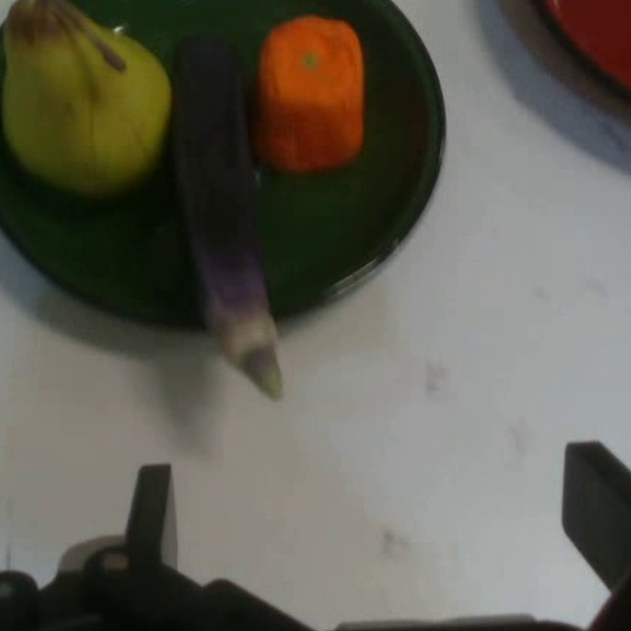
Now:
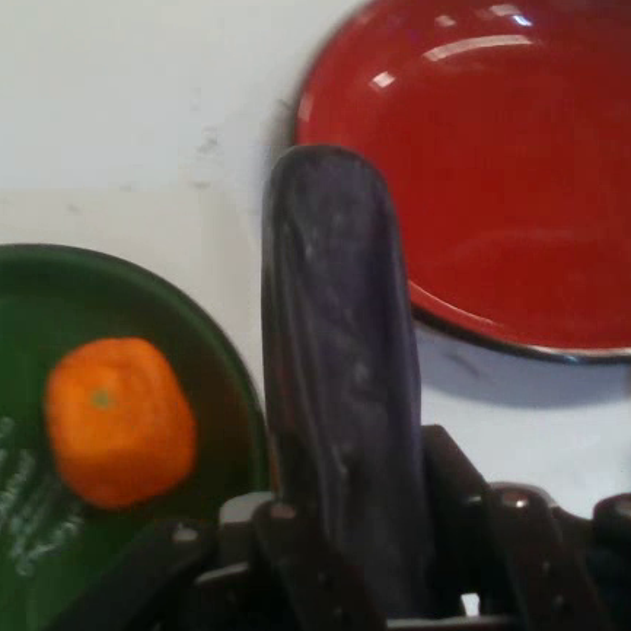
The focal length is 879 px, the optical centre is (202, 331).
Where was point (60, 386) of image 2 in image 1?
[277, 45]
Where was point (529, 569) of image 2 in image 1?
on the gripper
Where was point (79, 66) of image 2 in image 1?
out of view
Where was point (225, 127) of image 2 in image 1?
out of view
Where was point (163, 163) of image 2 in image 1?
out of view
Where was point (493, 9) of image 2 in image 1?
out of view
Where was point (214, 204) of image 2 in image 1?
out of view
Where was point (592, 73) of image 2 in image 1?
out of view
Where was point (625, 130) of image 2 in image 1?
out of view
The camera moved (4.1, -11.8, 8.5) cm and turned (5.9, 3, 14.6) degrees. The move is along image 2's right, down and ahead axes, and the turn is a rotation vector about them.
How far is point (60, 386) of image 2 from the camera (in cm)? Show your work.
Same point in image 1: (277, 45)
Lens distortion: small
Without the rotation = (277, 45) rotated by (-5.9, -3, -14.6) degrees = (169, 138)
Shift in y = 138 - 386 = -248 px
Pixels from centre = 138 - 331 = -193 px
Depth = (focal length * move down - pixels from centre * move ahead) / shift = (879 * (-11.8) - (-193) * 8.5) / (-248) = (-10372.2 - (-1640.5)) / (-248) = -8731.7 / (-248) = 35.2 cm
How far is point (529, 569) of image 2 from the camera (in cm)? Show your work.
Same point in image 1: it moves with the camera, so can't triangulate
Depth ≈ 11.3 cm
